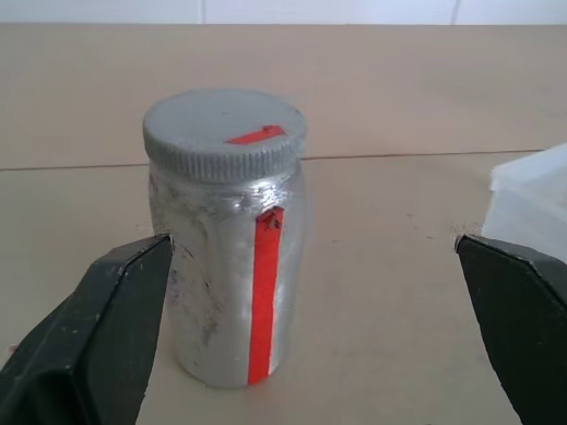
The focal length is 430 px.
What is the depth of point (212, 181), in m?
0.127
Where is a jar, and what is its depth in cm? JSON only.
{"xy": [226, 248], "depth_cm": 14.1}
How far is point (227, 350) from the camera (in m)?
0.168
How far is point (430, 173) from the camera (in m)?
0.321
